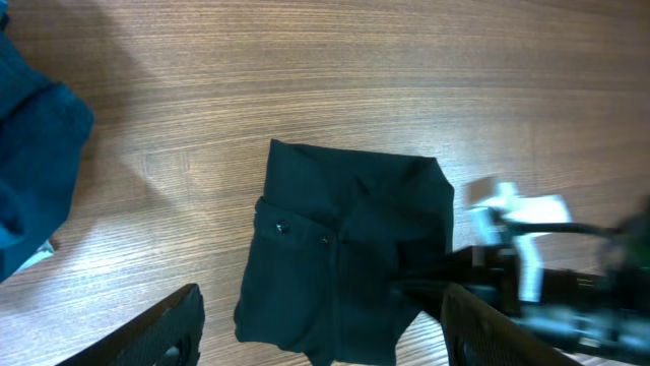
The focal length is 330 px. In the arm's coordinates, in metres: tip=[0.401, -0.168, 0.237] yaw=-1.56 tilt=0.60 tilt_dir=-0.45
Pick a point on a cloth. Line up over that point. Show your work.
Cloth: at (352, 223)
Where the gripper would land: (252, 234)
Offset right in the picture ~ 0.098 m
Offset up in the picture ~ 0.011 m
Picture right, in the arm's axes = (cos(yaw), sin(yaw)) = (cos(-1.56), sin(-1.56)) = (0.011, -1.000)
Picture up, in the arm's axes = (-sin(yaw), cos(yaw)) = (1.000, 0.011)
Move = offset right * picture right + offset up * picture up = 0.098 * (0.011, -1.000) + 0.011 * (1.000, 0.011) = (0.012, -0.098) m
Goal = tip + move = (0.401, -0.168) + (0.012, -0.098) = (0.413, -0.266) m
Length of the move = sqrt(0.012**2 + (-0.098)**2) = 0.099 m
Lined up already (within 0.02 m)? 0.099 >= 0.02, so no
